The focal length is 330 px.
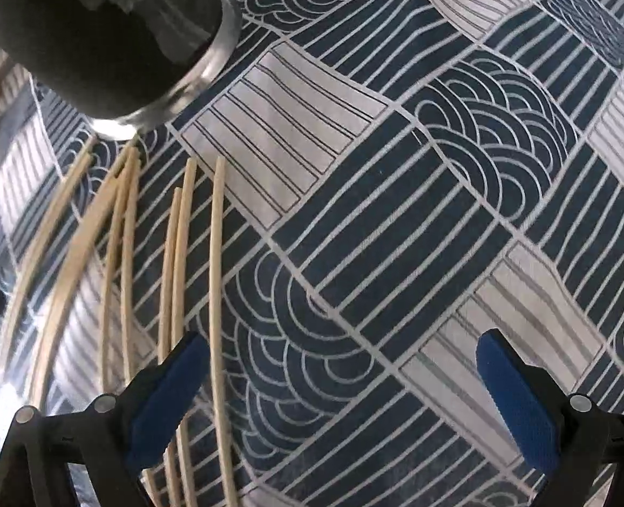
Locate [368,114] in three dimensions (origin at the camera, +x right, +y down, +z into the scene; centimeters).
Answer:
(2.4, -6.1, 13.5)

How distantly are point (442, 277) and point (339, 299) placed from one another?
0.04m

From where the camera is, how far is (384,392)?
0.12 metres

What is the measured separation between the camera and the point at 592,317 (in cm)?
10.7

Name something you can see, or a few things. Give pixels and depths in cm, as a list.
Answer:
- chopsticks [178, 271]: 13.8 cm

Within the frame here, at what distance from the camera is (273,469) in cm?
12.2

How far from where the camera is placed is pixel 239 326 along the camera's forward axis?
13.2 centimetres

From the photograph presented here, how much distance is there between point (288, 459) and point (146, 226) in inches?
4.88

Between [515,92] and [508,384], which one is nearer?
[508,384]

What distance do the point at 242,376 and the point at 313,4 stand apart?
0.20m

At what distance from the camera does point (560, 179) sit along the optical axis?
0.383ft

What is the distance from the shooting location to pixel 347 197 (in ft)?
0.43

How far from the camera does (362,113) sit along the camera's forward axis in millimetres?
136

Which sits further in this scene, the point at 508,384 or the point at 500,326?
the point at 500,326

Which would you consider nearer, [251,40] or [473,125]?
[473,125]

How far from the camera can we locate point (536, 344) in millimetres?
111

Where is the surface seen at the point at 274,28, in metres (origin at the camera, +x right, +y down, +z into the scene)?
(-0.023, -0.122, 0.150)

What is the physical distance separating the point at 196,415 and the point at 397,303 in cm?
10.1
